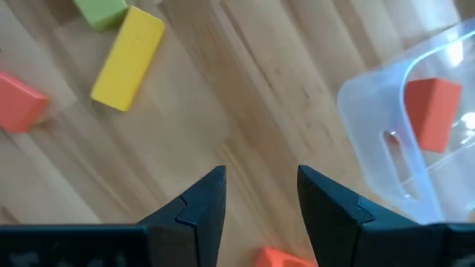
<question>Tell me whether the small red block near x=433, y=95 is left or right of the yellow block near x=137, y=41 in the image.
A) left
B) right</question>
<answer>B)</answer>
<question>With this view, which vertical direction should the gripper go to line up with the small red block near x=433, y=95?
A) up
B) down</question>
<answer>A)</answer>
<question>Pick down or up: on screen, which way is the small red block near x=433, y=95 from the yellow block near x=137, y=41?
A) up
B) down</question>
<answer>B)</answer>
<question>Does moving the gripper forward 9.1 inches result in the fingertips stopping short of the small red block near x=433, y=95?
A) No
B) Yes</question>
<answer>A)</answer>
